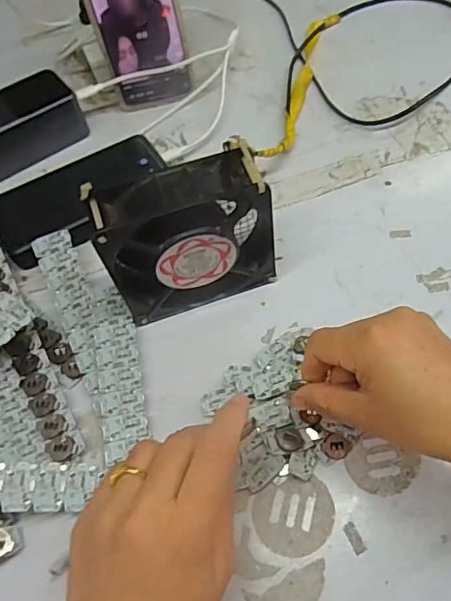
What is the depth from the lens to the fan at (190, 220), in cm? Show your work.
Opposite edges: (92, 244), (271, 190)
Actual size across the view ≈ 14.1 cm
Size in the image = √((271 - 92)² + (244 - 190)²) = 187 px
Focal length ≈ 510 px
Depth = focal length · actual size / size in the image = 510 · 14.1 / 187 = 38.5 cm
